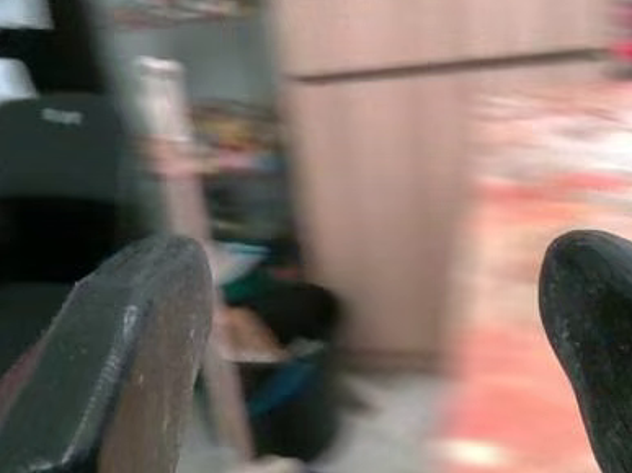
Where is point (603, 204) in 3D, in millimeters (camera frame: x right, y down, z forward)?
(227, -25, 518)

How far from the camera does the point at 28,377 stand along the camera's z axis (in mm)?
64

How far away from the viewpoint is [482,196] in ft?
1.87

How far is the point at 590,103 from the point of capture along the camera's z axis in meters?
0.83

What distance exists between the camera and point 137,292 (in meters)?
0.08

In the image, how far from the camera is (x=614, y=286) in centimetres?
8.3

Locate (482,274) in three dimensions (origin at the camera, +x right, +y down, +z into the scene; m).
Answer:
(0.109, 0.025, 0.432)

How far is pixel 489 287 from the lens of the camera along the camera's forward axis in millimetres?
414

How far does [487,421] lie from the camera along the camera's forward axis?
0.978 ft

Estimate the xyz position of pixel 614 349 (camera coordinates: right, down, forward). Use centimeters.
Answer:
(3.7, 1.4, 8.1)

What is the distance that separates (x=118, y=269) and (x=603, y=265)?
2.47 inches

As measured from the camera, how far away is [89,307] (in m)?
0.07

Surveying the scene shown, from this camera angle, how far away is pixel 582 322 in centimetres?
9.2
